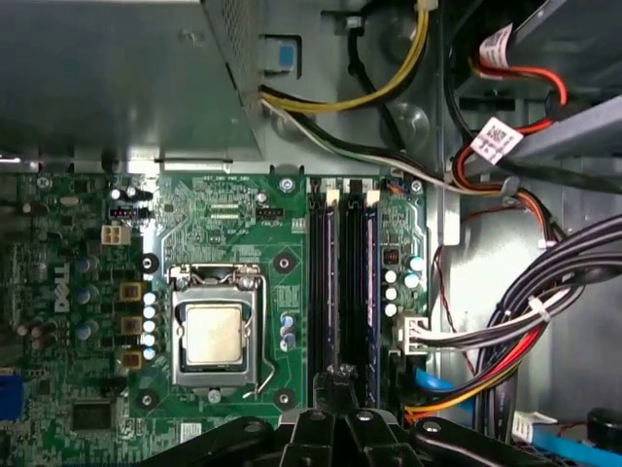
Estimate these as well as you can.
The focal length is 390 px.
Input: What does the silver processor socket near (x=215, y=334) measure across?
Options: 5.0 cm | 10.0 cm
Output: 5.0 cm
Input: What distance separates the silver processor socket near (x=215, y=334) from the camera?
Options: 6.2 cm | 20.5 cm | 11.3 cm
Output: 20.5 cm
